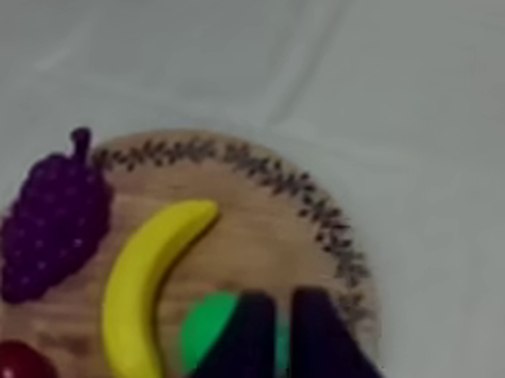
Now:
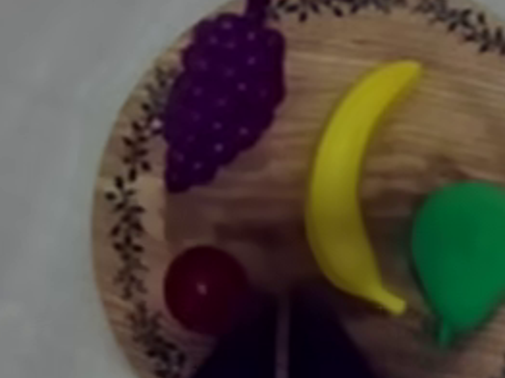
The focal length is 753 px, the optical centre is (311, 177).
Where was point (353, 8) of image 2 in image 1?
[171, 160]
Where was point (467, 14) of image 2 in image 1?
[265, 162]
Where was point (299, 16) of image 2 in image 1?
[128, 166]
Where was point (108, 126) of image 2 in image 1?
out of view
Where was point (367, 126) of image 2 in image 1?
[156, 248]
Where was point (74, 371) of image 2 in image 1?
out of view
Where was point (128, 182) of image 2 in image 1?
out of view
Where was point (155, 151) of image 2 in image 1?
out of view
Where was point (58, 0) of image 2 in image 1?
out of view
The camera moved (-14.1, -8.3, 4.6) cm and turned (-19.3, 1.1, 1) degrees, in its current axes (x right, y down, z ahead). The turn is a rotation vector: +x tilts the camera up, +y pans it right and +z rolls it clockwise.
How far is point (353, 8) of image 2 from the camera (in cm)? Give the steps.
Match in image 1: (171, 160)
Lens distortion: small
With the camera's turn undone = (171, 160) rotated by (19.3, -1.1, -1) degrees = (143, -104)
Shift in x = 143 - 353 = -210 px
Pixels from centre = 143 - 311 = -168 px
Depth = (focal length · move right - pixels from centre · move ahead) / shift = (753 · (-14.1) - (-168) · 4.6) / (-210) = (-10617.3 - (-772.8)) / (-210) = -9844.5 / (-210) = 46.9 cm
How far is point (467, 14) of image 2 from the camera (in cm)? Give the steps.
Match in image 1: (265, 162)
Lens distortion: too large to triangulate
Depth by eye ≈ 45.1 cm
